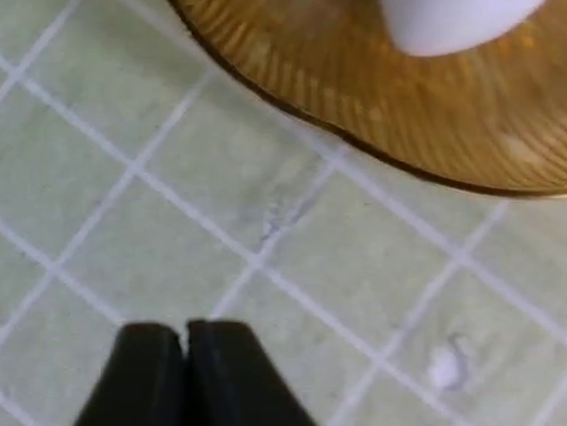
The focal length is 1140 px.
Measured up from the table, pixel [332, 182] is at 0.0 cm.
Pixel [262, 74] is 2.9 cm above the table.
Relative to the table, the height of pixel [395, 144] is 2.9 cm.
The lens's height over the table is 35.5 cm.
